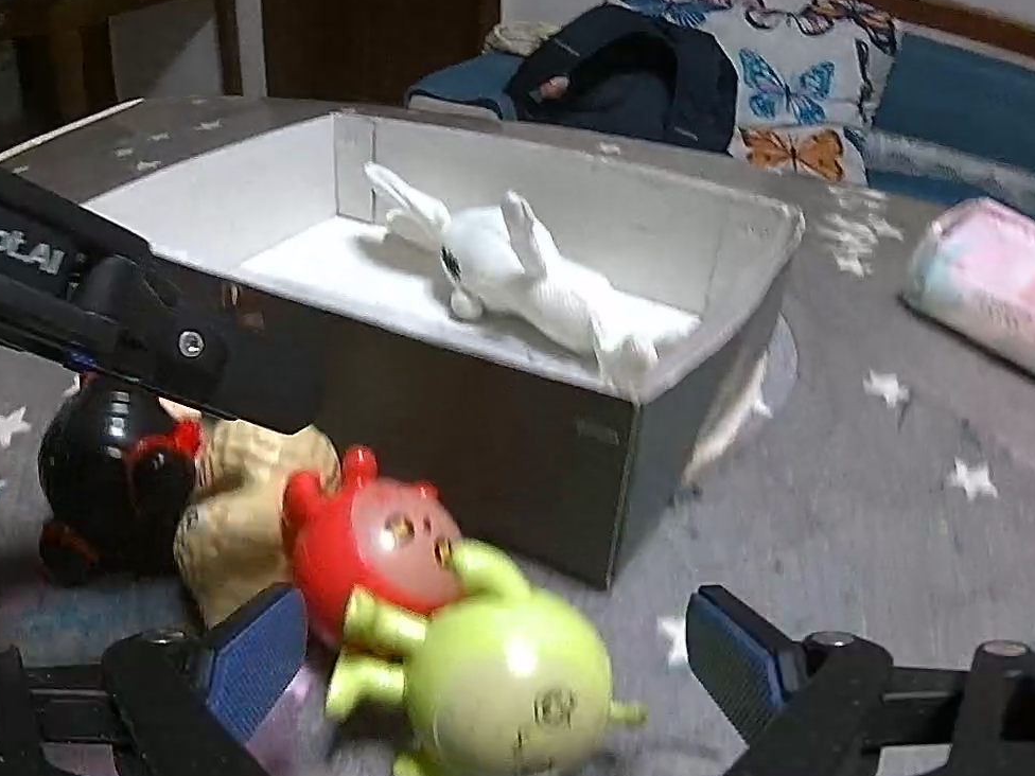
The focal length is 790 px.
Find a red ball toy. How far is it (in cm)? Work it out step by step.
Position in the image: (380, 535)
Edges: (292, 565), (447, 510)
Span in the image = √((447 − 292)² + (565 − 510)²) = 164 px
Actual span ≈ 4.3 cm
Distance from the camera = focal length × actual span / span in the image = 790 × 4.3 / 164 = 20.7 cm
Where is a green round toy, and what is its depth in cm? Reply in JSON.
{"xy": [504, 684], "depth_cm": 15.7}
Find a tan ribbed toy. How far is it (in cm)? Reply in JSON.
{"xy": [227, 545], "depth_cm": 21.3}
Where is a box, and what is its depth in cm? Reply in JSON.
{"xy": [557, 469], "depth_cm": 22.5}
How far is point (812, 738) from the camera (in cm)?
7.1
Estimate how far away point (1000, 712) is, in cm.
7.0
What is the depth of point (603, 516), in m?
0.22
